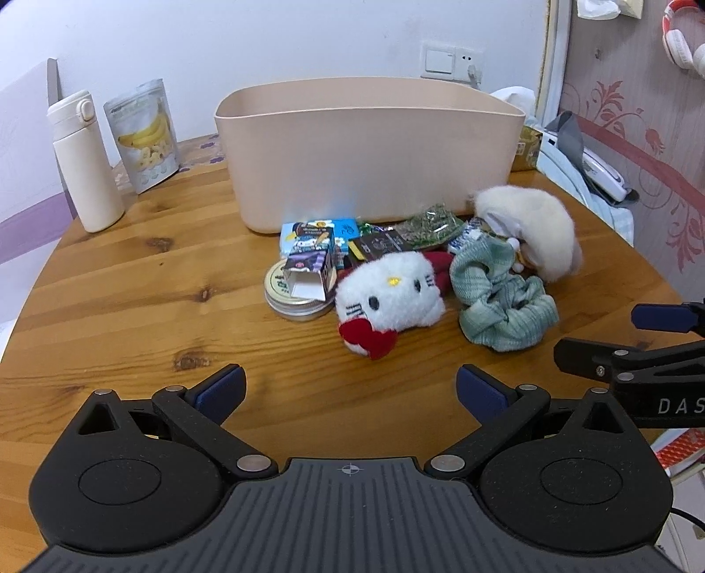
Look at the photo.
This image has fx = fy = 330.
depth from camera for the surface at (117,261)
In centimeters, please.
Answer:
28.0 centimeters
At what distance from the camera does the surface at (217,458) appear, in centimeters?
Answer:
6.1 centimeters
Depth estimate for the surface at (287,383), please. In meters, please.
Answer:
0.191 meters
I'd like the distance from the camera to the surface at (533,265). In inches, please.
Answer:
9.5 inches
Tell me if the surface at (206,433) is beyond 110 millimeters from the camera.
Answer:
no
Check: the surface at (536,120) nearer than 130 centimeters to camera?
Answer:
yes
